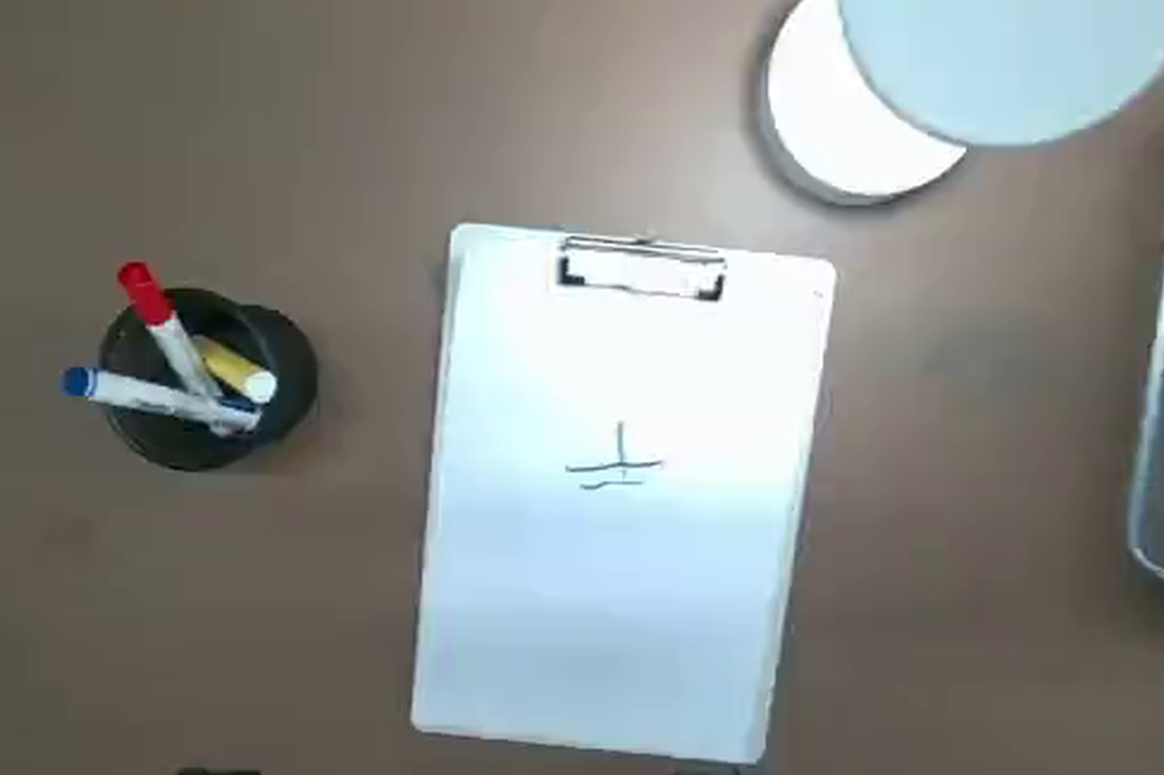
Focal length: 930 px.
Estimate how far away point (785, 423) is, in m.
0.542
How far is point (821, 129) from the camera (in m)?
0.486
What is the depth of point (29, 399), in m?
0.554
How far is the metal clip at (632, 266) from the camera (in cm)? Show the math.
Real span ≈ 9.4 cm
Endpoints: (559, 258), (723, 276)
Span in the image = √((723 - 559)² + (276 - 258)²) = 165 px
Depth = focal length × real span / span in the image = 930 × 9.4 / 165 = 53.0 cm
